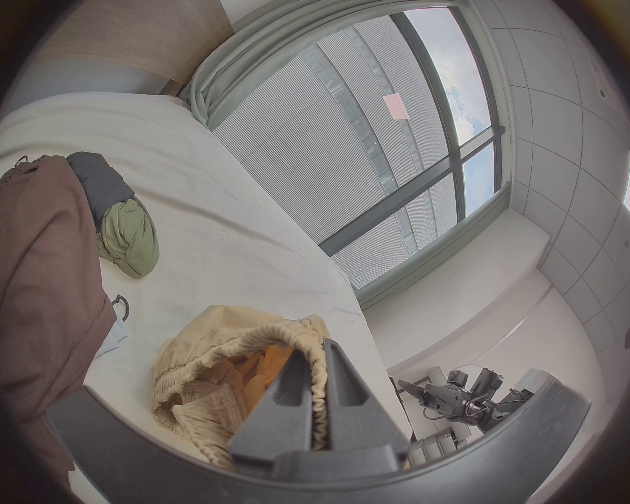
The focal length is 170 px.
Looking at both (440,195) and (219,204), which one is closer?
(219,204)

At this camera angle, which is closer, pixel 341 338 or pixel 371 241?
pixel 341 338

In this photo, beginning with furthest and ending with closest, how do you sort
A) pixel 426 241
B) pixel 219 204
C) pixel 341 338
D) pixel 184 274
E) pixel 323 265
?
pixel 426 241, pixel 323 265, pixel 341 338, pixel 219 204, pixel 184 274

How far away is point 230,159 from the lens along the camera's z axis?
822 millimetres

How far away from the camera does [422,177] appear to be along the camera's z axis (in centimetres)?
134.6

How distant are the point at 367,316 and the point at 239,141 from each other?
226.4cm

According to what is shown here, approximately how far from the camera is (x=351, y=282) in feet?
6.17

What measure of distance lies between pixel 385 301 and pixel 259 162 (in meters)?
2.04

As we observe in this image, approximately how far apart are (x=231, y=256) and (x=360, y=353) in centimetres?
76.5

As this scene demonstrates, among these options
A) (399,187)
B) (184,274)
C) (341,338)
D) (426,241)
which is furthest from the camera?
(426,241)

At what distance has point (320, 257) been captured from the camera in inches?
49.56

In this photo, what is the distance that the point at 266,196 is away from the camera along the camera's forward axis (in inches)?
39.42

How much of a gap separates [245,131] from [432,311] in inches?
96.01

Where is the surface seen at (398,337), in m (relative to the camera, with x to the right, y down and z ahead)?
(0.973, 0.988, 1.742)

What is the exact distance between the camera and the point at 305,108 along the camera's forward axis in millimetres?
891

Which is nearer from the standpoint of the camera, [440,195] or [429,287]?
[440,195]

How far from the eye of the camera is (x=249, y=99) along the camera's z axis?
2.555ft

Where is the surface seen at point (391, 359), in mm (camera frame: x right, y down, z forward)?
(878, 1213, 1641)

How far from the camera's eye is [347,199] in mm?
1400

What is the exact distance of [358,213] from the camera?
152.0 cm

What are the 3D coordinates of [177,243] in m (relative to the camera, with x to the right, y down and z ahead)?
(-0.280, -0.017, 0.291)

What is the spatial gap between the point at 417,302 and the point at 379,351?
0.75m

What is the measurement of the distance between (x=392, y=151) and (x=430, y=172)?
47.3 centimetres
